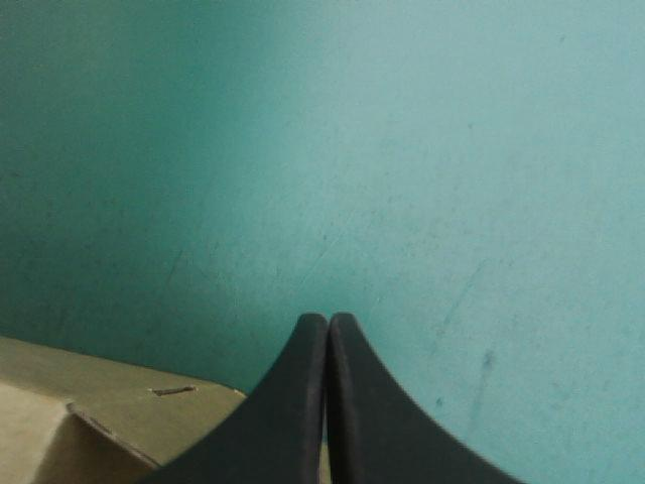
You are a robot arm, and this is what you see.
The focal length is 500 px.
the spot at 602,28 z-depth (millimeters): 325
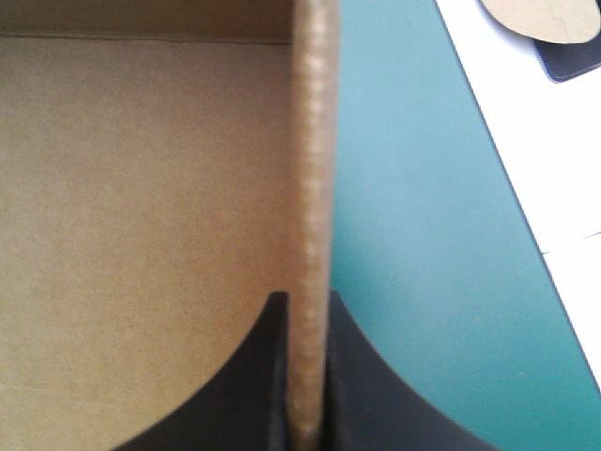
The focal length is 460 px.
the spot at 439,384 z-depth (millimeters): 263
